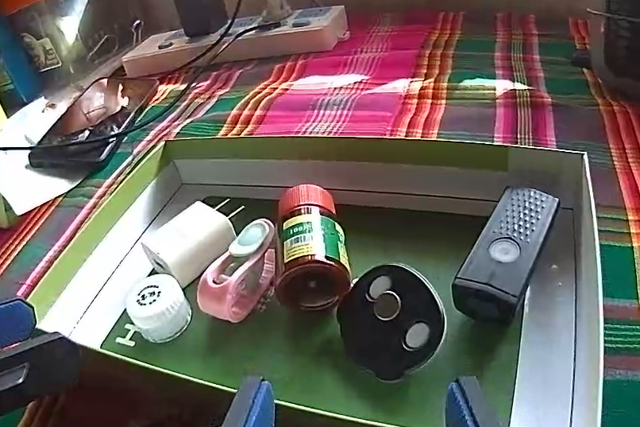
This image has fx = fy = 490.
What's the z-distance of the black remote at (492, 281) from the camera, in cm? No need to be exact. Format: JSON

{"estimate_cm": 18}

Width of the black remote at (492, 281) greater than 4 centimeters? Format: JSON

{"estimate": false}

